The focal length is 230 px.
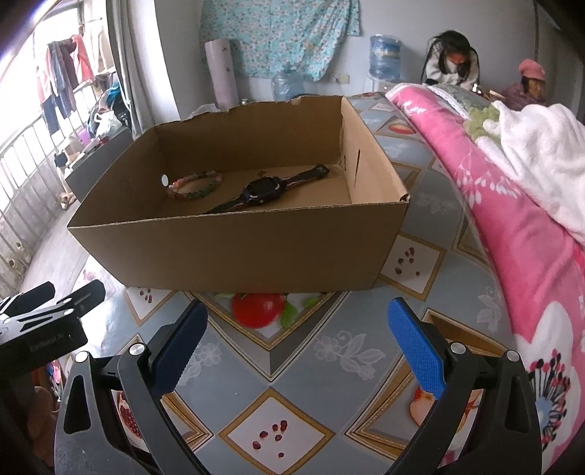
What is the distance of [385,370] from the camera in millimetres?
150

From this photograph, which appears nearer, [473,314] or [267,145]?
[473,314]

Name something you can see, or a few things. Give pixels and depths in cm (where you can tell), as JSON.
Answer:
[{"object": "table", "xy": [314, 351], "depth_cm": 16.8}, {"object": "pink floral quilt", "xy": [512, 234]}, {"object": "dark wristwatch", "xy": [264, 191], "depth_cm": 27.4}, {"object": "open box", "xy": [234, 252], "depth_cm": 14.6}, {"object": "beaded bracelet", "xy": [195, 185]}]

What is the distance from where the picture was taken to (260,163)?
0.33 metres

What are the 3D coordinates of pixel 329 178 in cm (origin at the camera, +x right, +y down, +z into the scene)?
(4.2, -8.6, 30.5)

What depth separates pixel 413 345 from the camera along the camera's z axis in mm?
77

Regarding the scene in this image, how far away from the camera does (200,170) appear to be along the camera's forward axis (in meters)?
0.33

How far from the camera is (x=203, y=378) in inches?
6.05

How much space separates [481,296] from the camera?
0.534 ft

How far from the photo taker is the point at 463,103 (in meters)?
0.42

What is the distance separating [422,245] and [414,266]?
0.03 meters

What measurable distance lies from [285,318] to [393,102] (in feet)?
2.36

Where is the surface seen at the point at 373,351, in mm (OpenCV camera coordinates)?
(61, 92, 163)

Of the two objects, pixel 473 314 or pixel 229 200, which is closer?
pixel 473 314

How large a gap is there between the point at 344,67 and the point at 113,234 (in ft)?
6.45

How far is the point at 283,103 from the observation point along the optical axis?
0.25 metres

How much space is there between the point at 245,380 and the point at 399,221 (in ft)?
0.54

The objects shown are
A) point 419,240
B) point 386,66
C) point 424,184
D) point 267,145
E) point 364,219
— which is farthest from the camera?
point 386,66
